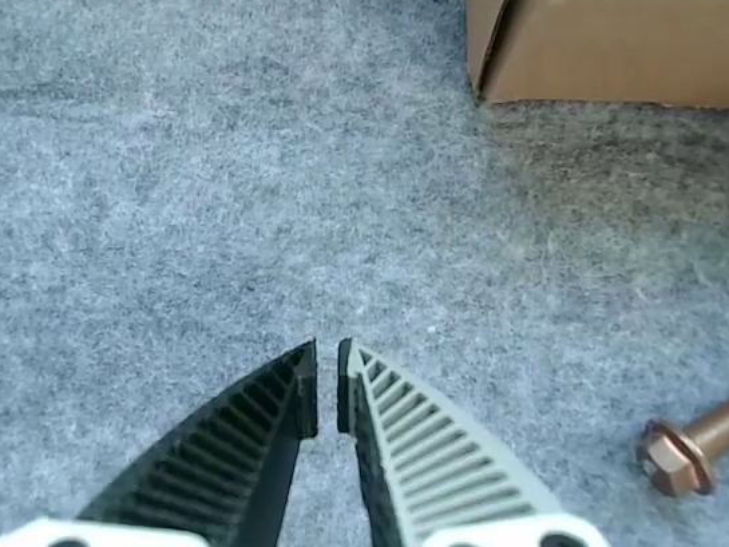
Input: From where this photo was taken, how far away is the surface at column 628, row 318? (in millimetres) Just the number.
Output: 159
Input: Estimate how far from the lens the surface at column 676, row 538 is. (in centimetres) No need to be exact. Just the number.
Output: 15
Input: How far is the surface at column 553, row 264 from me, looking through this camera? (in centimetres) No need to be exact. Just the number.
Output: 16
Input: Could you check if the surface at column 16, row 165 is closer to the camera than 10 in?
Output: Yes.
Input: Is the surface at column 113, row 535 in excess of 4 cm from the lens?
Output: Yes.
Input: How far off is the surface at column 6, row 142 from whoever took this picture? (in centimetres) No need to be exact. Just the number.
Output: 17
